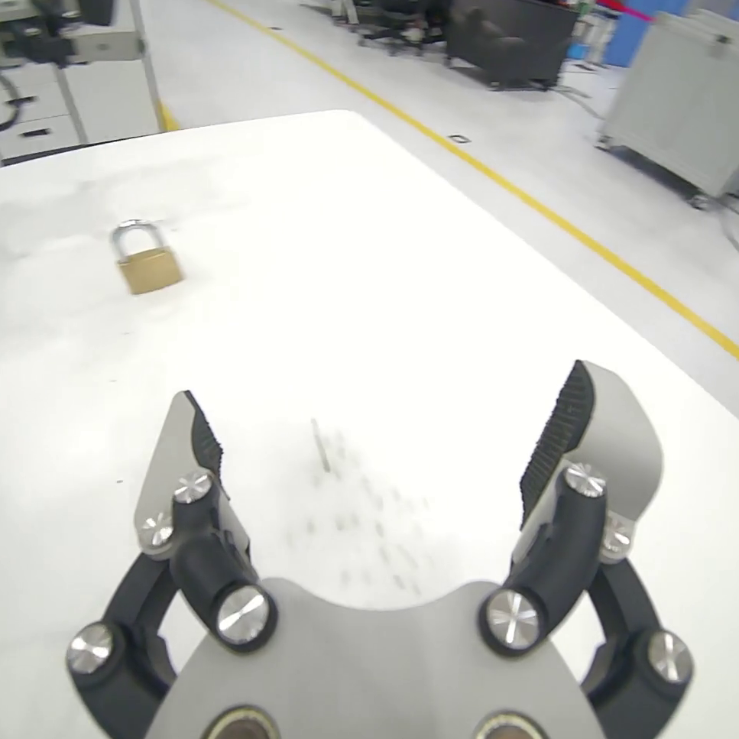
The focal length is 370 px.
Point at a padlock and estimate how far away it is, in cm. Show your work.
Pixel: (149, 270)
Opposite edges: (118, 267), (166, 244)
Size in pixels = sqrt((166 - 118)^2 + (267 - 244)^2) = 53 px
Actual size: about 4.2 cm
Depth = focal length * actual size / size in pixels = 370 * 4.2 / 53 = 29.3 cm
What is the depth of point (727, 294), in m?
1.679
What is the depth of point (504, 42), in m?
2.814
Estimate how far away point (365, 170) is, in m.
0.482
